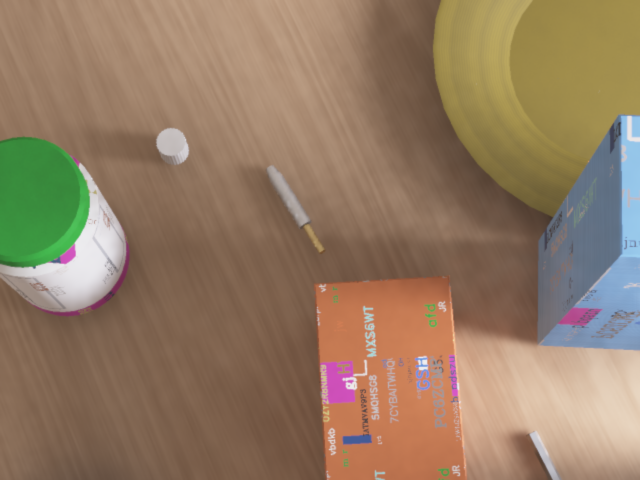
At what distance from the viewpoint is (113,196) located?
0.69m

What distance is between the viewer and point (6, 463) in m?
0.65

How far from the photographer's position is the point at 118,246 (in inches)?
25.02

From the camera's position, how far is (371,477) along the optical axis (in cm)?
57.1

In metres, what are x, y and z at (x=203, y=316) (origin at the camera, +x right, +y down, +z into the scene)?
(-0.062, 0.041, 0.667)

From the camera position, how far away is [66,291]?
2.004 feet

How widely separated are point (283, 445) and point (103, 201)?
0.16 metres

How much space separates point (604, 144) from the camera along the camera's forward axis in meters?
0.51

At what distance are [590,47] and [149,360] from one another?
11.78 inches

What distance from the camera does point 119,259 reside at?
0.64 metres

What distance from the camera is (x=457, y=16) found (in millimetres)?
691

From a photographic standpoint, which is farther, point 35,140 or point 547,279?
point 547,279

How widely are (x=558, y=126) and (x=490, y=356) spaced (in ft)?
0.44

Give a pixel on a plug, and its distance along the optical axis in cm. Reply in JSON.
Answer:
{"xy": [293, 205], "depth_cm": 67.4}

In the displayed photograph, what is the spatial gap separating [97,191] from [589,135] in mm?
274

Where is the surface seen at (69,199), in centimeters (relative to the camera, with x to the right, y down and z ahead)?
(-11.2, -1.8, 56.0)

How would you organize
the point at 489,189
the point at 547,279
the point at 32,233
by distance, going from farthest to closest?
the point at 489,189 → the point at 547,279 → the point at 32,233

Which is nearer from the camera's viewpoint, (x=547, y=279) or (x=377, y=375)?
(x=377, y=375)
